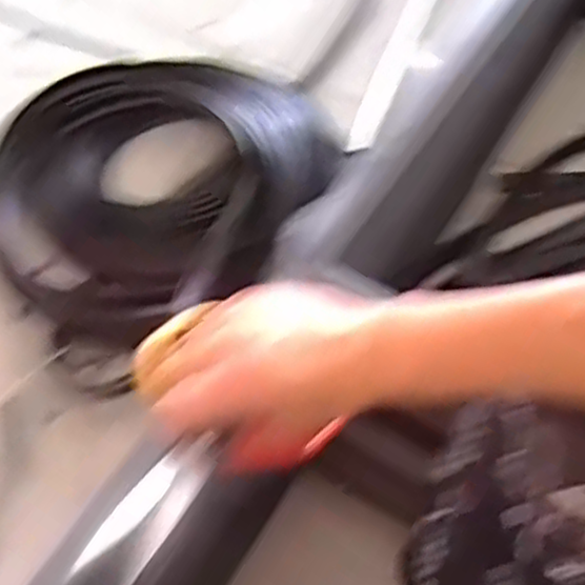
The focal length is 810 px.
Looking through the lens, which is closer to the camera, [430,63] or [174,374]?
[174,374]

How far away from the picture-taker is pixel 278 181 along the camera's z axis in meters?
1.097

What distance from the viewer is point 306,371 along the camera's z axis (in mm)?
424

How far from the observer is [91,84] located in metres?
1.235

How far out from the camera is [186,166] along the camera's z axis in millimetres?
1149

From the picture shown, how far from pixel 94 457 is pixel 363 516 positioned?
0.313 metres

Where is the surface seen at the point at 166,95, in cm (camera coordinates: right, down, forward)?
(-18.5, -29.0, 118.7)

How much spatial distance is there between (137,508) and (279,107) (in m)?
0.900

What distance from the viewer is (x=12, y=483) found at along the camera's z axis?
3.007 feet

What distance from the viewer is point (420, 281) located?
3.647 ft

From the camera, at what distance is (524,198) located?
1171 millimetres

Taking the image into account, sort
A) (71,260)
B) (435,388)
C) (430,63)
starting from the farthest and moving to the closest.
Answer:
(430,63) → (71,260) → (435,388)

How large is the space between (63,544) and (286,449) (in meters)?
0.522

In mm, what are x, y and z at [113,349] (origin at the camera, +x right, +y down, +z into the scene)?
(-228, 73, 1033)

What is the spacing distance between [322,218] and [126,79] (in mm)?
577

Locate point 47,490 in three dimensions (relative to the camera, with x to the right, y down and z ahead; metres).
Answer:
(-0.275, 0.223, 0.920)

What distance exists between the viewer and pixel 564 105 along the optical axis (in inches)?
59.63

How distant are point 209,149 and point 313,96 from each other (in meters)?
0.211

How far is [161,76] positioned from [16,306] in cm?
41.4

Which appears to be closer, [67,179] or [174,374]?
[174,374]

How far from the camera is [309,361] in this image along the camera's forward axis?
423mm

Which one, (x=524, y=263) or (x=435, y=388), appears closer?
(x=435, y=388)

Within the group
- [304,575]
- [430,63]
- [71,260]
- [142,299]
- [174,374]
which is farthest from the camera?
[430,63]
